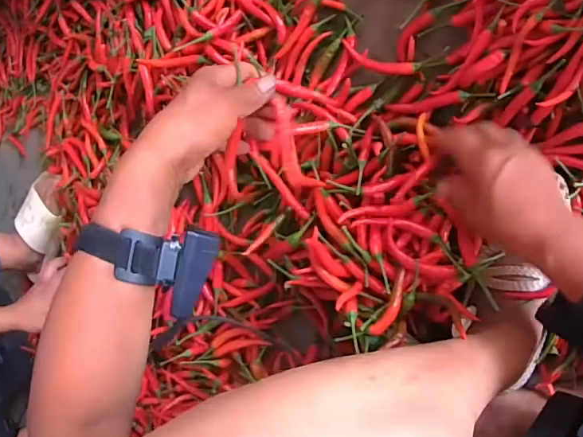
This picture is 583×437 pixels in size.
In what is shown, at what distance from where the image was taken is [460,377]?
31.0cm

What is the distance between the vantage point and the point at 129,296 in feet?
1.072

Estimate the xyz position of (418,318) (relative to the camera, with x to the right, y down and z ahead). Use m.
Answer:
(0.127, 0.105, 0.486)

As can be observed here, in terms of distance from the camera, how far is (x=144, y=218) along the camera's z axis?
0.334 meters

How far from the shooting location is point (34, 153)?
0.830 meters

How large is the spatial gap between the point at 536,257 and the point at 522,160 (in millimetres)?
76

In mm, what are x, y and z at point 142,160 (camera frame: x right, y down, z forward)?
(-102, -36, 321)

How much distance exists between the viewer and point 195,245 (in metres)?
0.362

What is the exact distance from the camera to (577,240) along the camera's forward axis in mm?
301

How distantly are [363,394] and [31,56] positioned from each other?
0.783 m

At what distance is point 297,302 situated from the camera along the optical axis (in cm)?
56.8

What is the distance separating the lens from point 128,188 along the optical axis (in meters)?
0.320

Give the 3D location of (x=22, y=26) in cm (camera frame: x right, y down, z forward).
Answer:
(-49.7, -30.6, 72.8)

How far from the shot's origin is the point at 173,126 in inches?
13.17

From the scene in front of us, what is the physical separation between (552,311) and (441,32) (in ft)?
0.971
